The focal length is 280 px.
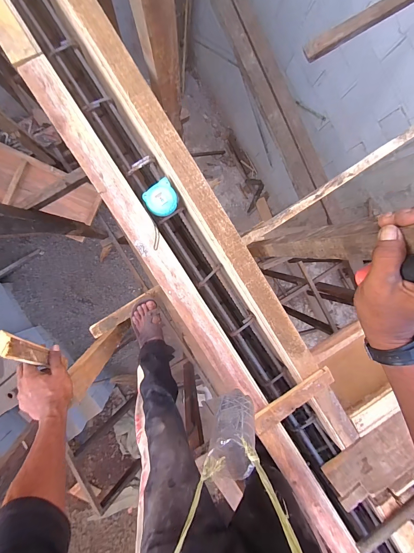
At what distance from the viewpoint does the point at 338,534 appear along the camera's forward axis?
0.742 meters

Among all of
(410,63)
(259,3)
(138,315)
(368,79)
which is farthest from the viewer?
(259,3)

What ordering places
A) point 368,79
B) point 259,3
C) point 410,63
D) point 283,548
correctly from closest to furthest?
point 283,548
point 410,63
point 368,79
point 259,3

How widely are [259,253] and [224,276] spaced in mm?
131

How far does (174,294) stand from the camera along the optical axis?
2.219ft

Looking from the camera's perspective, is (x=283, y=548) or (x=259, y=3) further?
(x=259, y=3)

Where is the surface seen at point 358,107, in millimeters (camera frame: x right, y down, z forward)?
(1031, -1152, 1910)

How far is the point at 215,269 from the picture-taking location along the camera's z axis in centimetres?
72.9

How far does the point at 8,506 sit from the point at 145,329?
65.6cm

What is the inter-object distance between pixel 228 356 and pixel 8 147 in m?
1.921

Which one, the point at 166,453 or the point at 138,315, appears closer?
the point at 166,453

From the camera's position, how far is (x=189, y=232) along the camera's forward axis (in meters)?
0.721

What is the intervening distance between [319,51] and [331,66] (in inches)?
43.26

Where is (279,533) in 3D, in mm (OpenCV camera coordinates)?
(152, 537, 585)

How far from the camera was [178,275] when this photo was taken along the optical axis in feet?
2.220

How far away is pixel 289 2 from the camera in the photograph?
1.874 m

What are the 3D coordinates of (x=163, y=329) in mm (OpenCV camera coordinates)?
(-343, 418, 2228)

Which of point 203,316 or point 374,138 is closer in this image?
point 203,316

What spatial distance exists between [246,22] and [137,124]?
5.807 feet

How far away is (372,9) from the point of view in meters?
1.104

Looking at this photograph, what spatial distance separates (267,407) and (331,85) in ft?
7.352

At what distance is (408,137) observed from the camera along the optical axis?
1.060 metres

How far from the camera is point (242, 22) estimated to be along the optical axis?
181.0 centimetres
